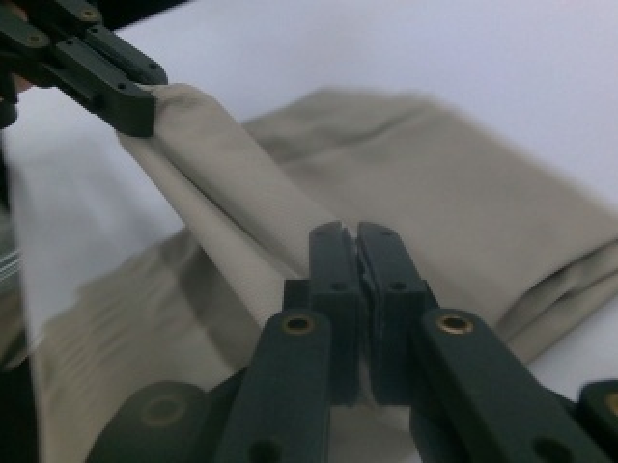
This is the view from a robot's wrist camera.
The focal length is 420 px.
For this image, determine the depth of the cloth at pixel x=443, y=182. Roughly 22 centimetres.
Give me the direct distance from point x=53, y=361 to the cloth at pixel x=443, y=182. Roughly 22 centimetres.
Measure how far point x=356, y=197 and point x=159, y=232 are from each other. Roughly 12 centimetres.
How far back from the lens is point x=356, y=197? Roughly 23 centimetres.
